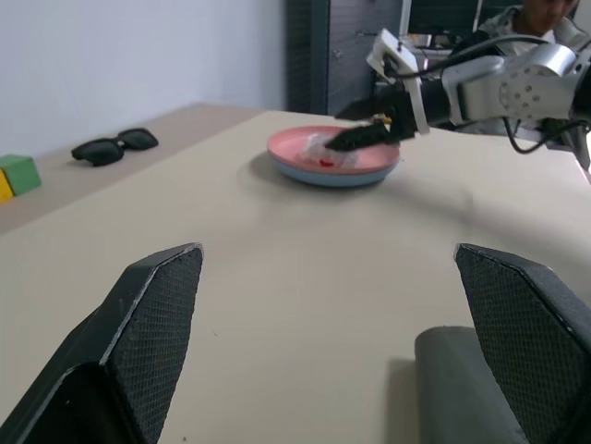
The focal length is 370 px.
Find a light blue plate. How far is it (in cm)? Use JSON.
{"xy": [337, 178], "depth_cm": 43.7}
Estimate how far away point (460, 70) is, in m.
0.385
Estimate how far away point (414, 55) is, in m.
0.406
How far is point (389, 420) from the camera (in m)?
0.201
